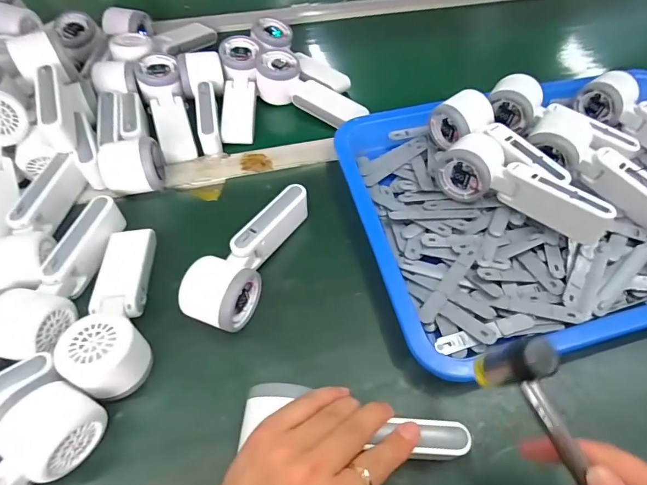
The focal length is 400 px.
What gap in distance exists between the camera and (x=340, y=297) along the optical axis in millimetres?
404

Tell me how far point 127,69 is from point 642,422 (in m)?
0.678

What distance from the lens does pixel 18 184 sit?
0.466 metres

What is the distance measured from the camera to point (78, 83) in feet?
1.685

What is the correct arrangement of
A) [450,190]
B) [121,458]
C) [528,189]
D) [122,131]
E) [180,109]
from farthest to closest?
[180,109] > [122,131] > [450,190] > [528,189] > [121,458]

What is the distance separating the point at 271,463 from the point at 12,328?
257 millimetres

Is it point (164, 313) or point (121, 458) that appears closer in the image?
point (121, 458)

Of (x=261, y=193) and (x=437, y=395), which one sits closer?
(x=437, y=395)

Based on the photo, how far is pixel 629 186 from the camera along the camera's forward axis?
38.9 cm

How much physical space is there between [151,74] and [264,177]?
21.7cm

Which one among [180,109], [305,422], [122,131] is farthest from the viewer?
[180,109]

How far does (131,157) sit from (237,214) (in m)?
0.138

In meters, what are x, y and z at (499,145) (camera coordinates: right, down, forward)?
(0.187, -0.103, 0.419)

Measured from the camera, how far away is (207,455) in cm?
33.1

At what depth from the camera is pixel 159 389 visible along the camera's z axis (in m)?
0.358

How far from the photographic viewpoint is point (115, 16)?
0.620 meters

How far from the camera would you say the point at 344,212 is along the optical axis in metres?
0.460

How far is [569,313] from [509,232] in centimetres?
9.7

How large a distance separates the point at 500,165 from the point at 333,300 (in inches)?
8.76

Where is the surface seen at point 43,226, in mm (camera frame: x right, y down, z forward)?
(-295, -17, 439)

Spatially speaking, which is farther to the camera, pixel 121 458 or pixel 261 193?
pixel 261 193

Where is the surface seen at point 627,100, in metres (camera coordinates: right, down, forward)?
(0.372, -0.173, 0.474)

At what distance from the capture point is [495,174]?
40.4 cm
